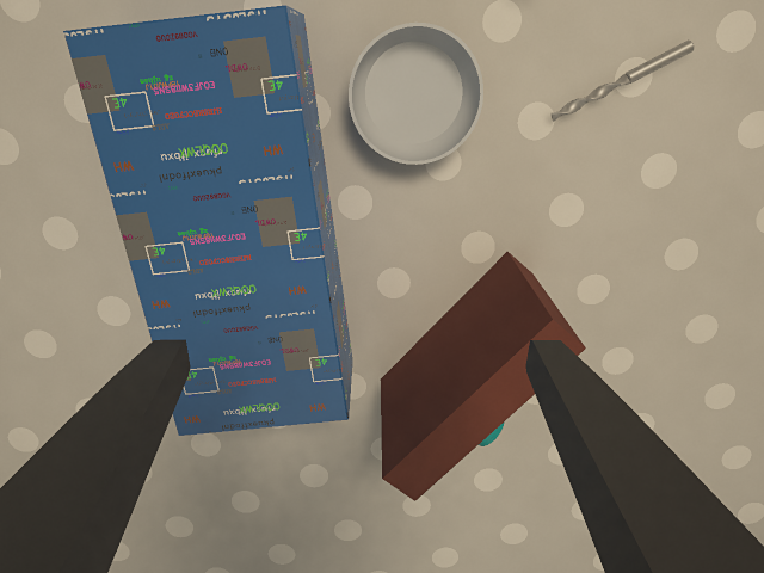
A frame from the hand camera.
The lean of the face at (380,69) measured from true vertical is 89 deg.
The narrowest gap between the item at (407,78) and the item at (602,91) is 0.04 m.
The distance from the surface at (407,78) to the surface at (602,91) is 0.09 m.
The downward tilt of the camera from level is 68 deg.
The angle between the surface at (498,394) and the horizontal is 0 deg.
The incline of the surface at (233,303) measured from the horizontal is 0 deg.
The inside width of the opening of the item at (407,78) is 0.06 m.
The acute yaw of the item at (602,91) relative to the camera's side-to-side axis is 28 deg.
